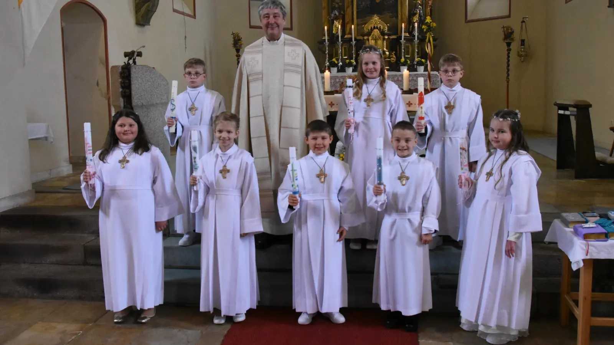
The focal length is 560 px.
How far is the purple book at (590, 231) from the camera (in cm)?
330.5
